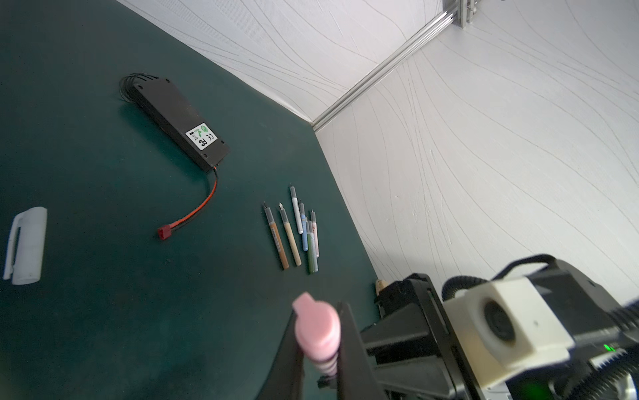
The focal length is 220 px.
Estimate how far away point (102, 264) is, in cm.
21.2
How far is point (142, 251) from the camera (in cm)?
24.2
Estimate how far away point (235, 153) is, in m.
0.440
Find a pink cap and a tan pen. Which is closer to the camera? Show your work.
Pink cap: pixel (318, 329), depth: about 5.8 cm
Tan pen: pixel (283, 213), depth: about 45.8 cm
Depths: 5.8 < 45.8
Closer to the camera: pink cap
